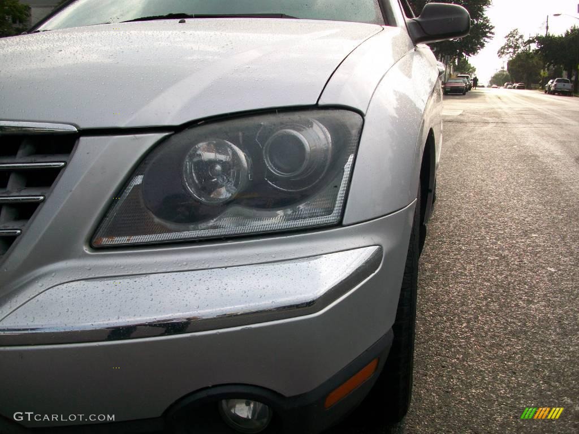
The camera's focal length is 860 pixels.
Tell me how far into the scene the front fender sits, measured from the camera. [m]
Around 1.69 metres.
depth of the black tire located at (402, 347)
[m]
I'd say 1.83 metres.
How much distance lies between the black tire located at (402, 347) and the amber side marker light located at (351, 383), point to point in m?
They're about 0.25 metres apart.
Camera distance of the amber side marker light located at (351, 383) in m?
1.61 metres.
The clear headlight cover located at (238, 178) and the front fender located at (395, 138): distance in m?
I get 0.32 metres.
